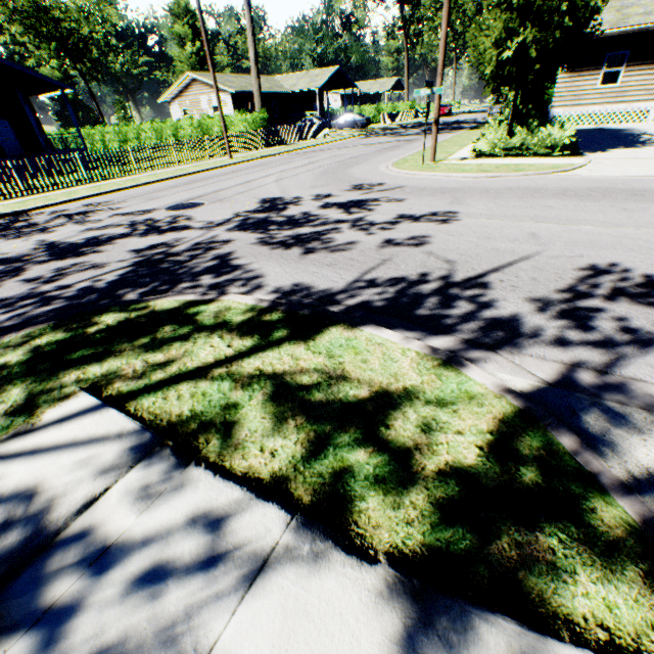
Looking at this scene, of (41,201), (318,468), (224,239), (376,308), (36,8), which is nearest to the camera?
(318,468)

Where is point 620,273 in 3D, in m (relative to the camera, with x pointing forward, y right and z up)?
(4.18, 3.75, 0.69)

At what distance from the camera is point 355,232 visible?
638 cm

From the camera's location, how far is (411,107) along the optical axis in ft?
159

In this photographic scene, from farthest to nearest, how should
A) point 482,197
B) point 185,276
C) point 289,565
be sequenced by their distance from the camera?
1. point 482,197
2. point 185,276
3. point 289,565

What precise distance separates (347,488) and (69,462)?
6.38ft

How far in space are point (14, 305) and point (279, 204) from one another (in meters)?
5.97

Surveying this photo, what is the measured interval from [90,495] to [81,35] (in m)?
75.7

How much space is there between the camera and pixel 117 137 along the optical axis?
101 feet

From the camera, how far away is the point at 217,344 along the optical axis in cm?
335

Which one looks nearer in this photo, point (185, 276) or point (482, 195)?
point (185, 276)

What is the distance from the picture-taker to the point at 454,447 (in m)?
2.16

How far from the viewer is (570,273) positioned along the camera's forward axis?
4.27 metres

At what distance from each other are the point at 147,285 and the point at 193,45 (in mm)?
88778

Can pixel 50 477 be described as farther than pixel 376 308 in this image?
No

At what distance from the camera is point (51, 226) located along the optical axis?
8.69 metres

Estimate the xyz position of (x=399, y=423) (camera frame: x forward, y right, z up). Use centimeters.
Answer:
(235, 52, -70)

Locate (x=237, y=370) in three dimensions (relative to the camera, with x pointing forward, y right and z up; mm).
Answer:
(2986, -817, -397)

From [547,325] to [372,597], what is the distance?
302 cm

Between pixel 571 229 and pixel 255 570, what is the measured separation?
6.72 meters

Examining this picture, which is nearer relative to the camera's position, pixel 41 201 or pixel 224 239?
pixel 224 239

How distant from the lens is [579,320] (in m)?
3.38

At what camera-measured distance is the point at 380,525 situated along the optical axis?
1.79 m
